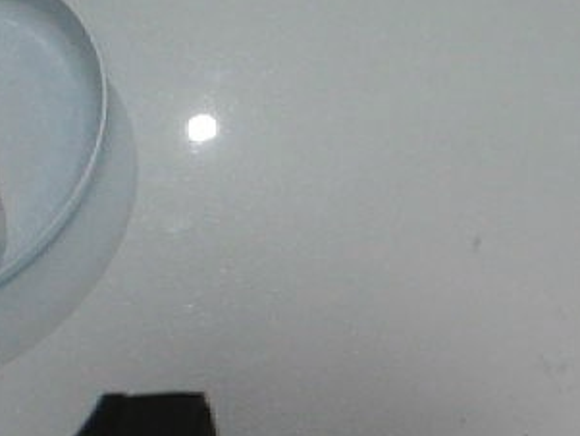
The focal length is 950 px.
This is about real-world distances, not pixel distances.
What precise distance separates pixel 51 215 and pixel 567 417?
0.765 feet

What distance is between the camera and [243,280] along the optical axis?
404 mm

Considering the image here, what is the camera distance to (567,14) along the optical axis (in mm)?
443

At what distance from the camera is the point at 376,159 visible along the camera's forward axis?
421mm

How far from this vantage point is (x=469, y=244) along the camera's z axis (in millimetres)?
399

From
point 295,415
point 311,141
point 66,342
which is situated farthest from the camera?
point 311,141

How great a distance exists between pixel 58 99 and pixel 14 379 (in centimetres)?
13.0

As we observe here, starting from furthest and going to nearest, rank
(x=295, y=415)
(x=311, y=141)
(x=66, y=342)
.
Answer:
(x=311, y=141) → (x=66, y=342) → (x=295, y=415)

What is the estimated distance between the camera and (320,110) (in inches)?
17.12

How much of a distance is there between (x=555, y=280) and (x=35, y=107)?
0.25m

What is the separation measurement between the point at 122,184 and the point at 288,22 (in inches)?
4.35

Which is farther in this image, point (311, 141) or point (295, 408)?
point (311, 141)

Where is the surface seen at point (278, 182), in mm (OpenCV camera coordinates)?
(-5, -16, 422)

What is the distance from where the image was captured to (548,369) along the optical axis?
37.2cm

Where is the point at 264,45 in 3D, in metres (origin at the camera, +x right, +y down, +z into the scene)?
(-0.012, -0.082, 0.454)

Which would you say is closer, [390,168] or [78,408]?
[78,408]

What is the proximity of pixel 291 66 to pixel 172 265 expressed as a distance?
110 millimetres

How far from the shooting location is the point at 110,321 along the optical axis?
1.323ft

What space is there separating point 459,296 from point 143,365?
0.429 ft

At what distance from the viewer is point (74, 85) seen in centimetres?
45.5

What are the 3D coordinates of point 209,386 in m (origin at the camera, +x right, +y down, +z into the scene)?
(-0.032, 0.067, 0.386)

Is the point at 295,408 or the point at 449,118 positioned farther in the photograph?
the point at 449,118

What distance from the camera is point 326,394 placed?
379mm
